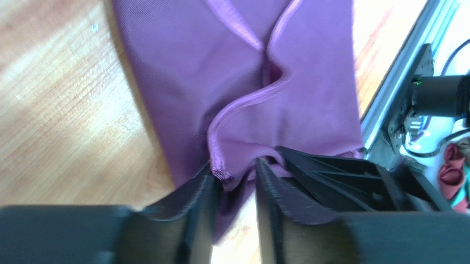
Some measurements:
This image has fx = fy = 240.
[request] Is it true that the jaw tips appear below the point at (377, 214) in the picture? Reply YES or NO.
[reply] NO
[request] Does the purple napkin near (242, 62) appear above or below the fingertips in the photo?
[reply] above
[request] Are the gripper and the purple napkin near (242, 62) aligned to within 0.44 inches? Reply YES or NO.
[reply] NO
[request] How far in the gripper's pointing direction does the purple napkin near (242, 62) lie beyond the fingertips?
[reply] 3 inches
